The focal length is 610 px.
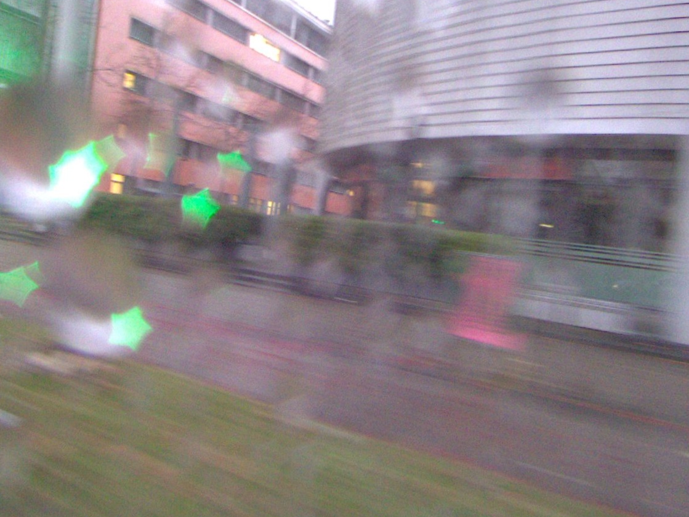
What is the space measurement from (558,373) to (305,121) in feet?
187

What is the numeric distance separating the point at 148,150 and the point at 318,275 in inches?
1357

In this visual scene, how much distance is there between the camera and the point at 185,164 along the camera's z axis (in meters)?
46.9

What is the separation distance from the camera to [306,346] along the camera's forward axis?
281 inches

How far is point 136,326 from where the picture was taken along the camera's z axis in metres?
7.06

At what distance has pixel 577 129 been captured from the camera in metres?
12.6

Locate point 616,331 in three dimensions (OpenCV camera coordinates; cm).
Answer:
(428, 111, 1009)

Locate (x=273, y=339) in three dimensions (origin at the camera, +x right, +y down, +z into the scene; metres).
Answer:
(-0.86, 0.92, 7.20)

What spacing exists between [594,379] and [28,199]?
35.9 metres

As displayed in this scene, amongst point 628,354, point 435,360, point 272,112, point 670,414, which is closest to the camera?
point 670,414

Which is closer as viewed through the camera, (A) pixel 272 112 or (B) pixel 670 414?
(B) pixel 670 414

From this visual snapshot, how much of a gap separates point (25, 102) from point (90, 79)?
5036 millimetres

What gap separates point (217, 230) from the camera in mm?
13948

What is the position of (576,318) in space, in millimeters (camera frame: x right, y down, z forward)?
(3762, 936, 10371)

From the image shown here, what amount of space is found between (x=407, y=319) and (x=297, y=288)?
9.12 ft

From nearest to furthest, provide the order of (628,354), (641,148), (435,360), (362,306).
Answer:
(435,360) < (628,354) < (362,306) < (641,148)

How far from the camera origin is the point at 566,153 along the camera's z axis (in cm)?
1423

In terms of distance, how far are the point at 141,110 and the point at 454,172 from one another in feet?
106

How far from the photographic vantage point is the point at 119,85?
131 ft

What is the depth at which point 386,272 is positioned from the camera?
11851 millimetres

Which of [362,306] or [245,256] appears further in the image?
[245,256]

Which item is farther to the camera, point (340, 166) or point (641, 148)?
point (340, 166)

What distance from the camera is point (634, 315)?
1252cm
